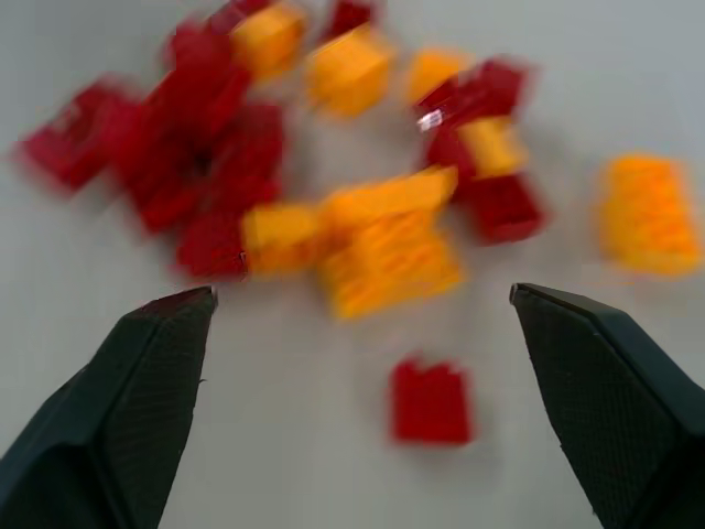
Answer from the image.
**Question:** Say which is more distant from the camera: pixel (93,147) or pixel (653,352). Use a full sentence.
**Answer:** Seen from the camera, of pixel (93,147) and pixel (653,352) the further one is pixel (93,147).

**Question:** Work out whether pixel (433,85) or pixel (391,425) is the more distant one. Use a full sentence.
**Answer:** Between pixel (391,425) and pixel (433,85), the one that lies farther from the camera is pixel (433,85).

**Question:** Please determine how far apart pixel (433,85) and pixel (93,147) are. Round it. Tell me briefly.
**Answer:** Pixel (433,85) and pixel (93,147) are 0.18 m apart.

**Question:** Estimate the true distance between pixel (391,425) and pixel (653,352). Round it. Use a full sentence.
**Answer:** Measured point to point, pixel (391,425) and pixel (653,352) are 0.12 m apart.

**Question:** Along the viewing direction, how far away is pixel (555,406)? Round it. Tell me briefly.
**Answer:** The camera is separated from pixel (555,406) by 0.08 m.

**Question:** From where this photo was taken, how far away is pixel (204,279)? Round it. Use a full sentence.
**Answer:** The distance from the camera to pixel (204,279) comes out to 0.18 m.

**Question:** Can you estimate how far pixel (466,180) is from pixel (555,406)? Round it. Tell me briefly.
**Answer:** The distance separating pixel (555,406) and pixel (466,180) is roughly 0.14 m.

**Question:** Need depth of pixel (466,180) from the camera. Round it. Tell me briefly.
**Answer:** The range from the camera to pixel (466,180) is 0.21 m.

